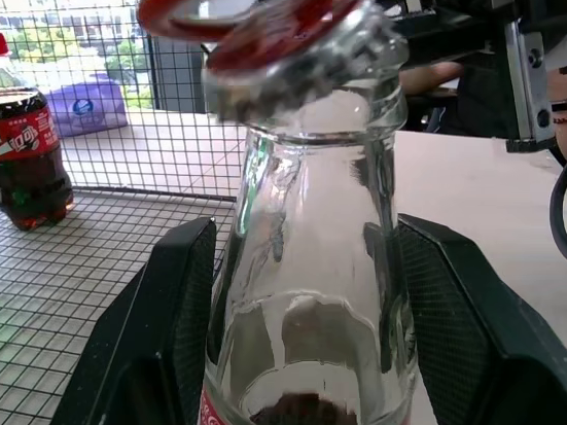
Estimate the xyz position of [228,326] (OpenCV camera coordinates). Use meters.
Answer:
(-0.011, 0.023, 0.084)

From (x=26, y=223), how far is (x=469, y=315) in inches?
14.05

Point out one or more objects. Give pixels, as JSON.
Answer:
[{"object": "crimped metal cap", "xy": [297, 72]}]

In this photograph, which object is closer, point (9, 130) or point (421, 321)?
point (421, 321)

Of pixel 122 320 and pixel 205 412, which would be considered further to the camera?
pixel 205 412

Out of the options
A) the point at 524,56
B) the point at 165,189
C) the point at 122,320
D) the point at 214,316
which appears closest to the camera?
the point at 122,320

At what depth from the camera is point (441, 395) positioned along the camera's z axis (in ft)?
0.25

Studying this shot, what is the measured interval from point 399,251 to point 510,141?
0.258ft

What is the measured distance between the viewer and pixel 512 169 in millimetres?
442

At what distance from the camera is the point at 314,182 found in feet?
0.25

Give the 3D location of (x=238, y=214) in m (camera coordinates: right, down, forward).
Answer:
(-0.009, 0.000, 0.084)

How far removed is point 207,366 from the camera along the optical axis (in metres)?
0.09

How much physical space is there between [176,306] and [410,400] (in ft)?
0.18

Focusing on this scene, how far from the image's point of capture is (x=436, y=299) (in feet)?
0.25

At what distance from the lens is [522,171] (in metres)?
0.44

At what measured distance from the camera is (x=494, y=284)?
68 millimetres

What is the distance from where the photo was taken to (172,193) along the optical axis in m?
0.39

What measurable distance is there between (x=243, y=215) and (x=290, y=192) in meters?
0.01
